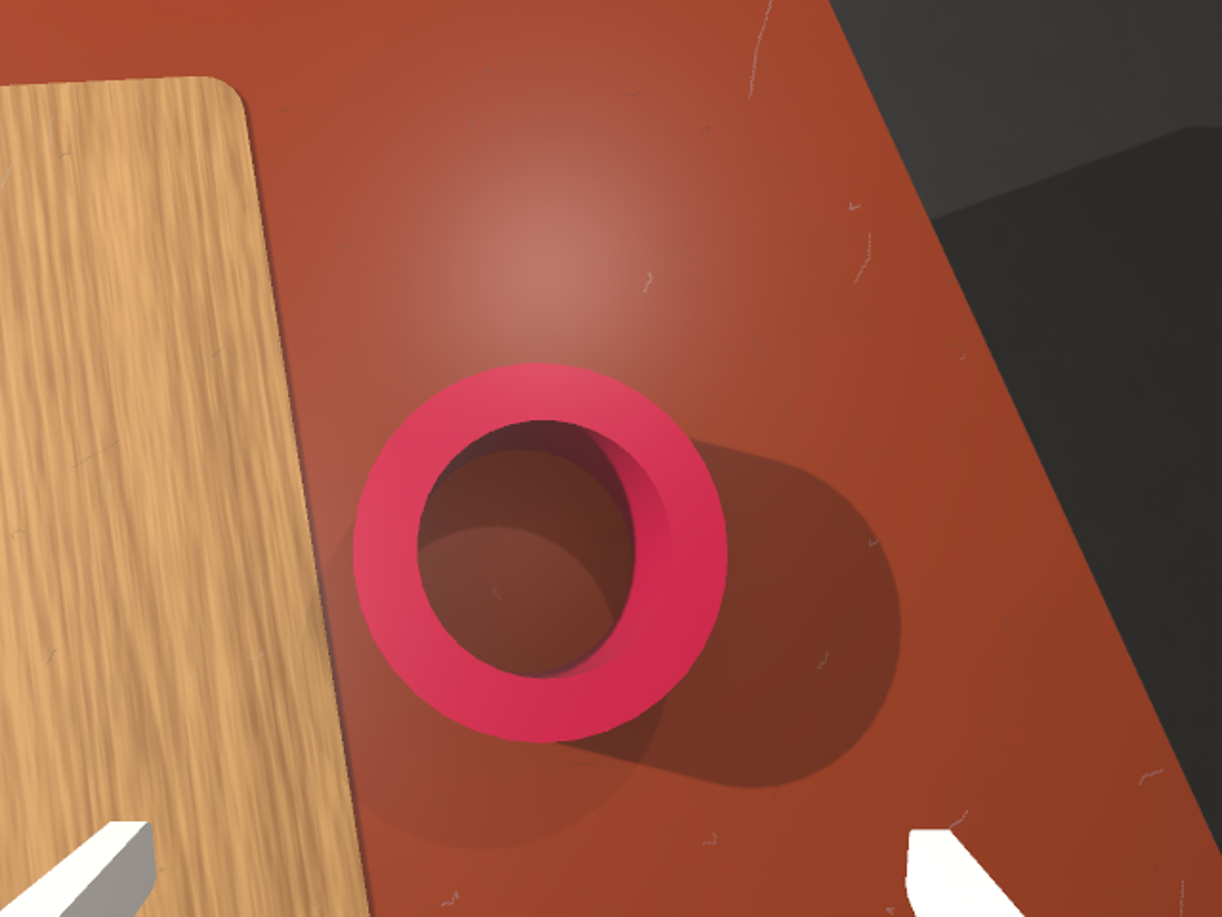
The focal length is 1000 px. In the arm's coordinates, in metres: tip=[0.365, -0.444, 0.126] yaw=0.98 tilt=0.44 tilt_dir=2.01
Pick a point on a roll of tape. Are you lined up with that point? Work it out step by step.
Roll of tape: at (646, 501)
Spot straight below the gripper: (427, 719)
Gap right in the picture: about 0.064 m
Gap up in the picture: about 0.070 m
Picture right, in the arm's axes = (cos(yaw), sin(yaw)) = (cos(0.98), sin(0.98)) = (0.557, 0.830)
Picture up, in the arm's axes = (-sin(yaw), cos(yaw)) = (-0.830, 0.557)
Move = gap right * picture right + gap up * picture up = 0.064 * (0.557, 0.830) + 0.070 * (-0.830, 0.557) = (-0.022, 0.092) m
Target = tip + move = (0.365, -0.444) + (-0.022, 0.092) = (0.343, -0.352) m
Length of the move = sqrt((-0.022)^2 + 0.092^2) = 0.095 m
Lined up (within 0.02 m)? 0.095 >= 0.02, so no
